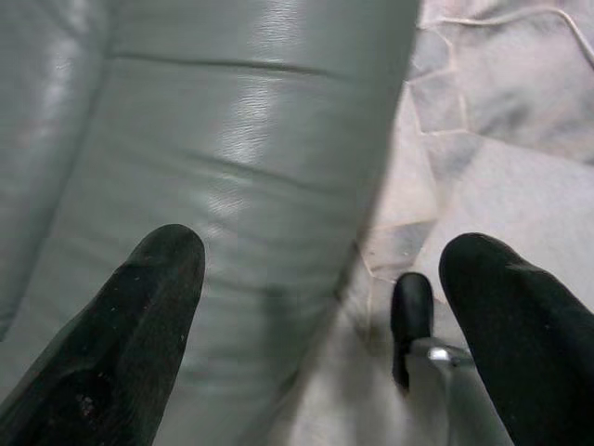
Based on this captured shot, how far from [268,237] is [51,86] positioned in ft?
0.82

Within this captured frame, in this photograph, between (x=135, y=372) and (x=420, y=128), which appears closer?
(x=135, y=372)

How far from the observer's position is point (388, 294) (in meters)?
0.67

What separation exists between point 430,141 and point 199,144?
0.52 metres

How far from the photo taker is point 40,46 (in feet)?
1.08

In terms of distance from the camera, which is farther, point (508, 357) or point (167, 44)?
point (167, 44)

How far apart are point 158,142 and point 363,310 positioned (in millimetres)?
511

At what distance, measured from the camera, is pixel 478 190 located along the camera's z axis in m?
0.66

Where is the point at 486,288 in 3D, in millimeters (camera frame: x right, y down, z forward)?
(41, 15, 83)

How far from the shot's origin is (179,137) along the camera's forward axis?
10.47 inches

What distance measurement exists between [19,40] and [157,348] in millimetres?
388

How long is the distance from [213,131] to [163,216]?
0.07 m

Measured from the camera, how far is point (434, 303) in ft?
2.15

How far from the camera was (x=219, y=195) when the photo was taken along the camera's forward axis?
0.792 feet

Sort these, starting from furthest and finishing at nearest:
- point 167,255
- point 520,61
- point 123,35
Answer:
1. point 520,61
2. point 123,35
3. point 167,255

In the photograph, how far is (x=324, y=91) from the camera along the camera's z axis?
26.3 cm

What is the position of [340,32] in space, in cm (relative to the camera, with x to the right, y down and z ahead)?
(2.8, -13.4, 26.7)

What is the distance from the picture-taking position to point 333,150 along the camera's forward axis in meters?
0.26

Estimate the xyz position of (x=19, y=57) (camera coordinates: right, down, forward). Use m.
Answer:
(-0.248, -0.146, 0.332)

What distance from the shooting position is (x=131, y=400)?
6.4 centimetres

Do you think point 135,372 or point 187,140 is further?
point 187,140

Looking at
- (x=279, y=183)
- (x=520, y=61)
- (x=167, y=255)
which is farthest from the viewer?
(x=520, y=61)

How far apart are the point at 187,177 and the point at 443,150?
535mm
